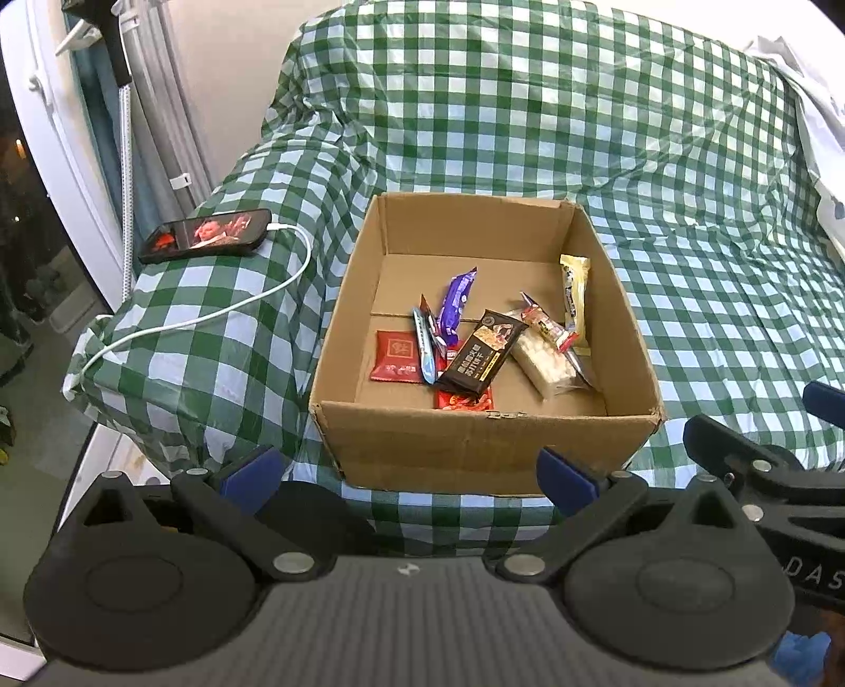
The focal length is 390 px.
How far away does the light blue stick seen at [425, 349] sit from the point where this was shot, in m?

That's 0.427 m.

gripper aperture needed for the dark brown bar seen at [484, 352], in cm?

I'd estimate 4.7 cm.

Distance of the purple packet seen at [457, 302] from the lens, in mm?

Roughly 460 mm.

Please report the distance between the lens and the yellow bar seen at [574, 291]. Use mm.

Depth: 427 mm.

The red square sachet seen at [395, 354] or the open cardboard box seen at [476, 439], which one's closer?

Should be the open cardboard box.

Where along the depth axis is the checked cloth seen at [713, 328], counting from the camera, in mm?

Somewhere near 476 mm.

